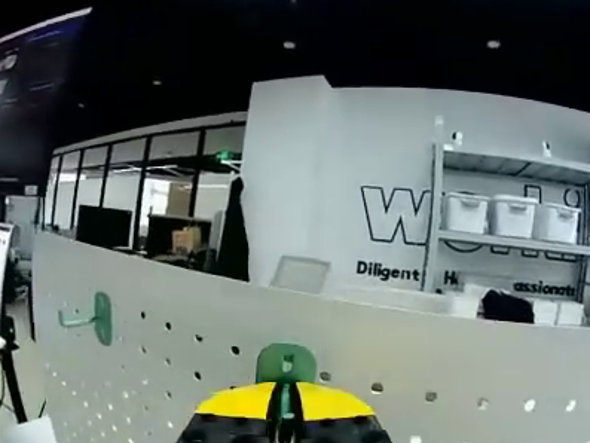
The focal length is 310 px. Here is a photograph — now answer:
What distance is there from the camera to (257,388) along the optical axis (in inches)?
3.82

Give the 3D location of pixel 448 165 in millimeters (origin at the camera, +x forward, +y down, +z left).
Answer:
(2162, -430, -1161)

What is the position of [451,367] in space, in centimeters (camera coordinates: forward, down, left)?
(11.4, 6.2, -6.9)

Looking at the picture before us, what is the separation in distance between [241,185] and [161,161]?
212.3 centimetres

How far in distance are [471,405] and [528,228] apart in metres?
1.998

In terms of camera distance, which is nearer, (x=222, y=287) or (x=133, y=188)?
(x=222, y=287)

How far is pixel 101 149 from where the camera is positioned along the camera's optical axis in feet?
14.523

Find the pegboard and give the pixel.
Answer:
(528,421)

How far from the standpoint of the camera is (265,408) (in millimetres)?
81

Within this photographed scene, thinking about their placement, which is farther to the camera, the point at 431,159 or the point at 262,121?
the point at 262,121

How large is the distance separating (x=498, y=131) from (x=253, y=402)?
9.367ft

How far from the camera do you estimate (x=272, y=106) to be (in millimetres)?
2909

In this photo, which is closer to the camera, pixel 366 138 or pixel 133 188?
pixel 366 138

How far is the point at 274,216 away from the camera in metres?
2.774

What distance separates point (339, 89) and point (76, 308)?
2.939 m

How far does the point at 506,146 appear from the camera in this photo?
7.080 ft

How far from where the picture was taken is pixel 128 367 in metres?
0.193

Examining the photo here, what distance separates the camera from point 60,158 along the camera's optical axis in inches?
184.82
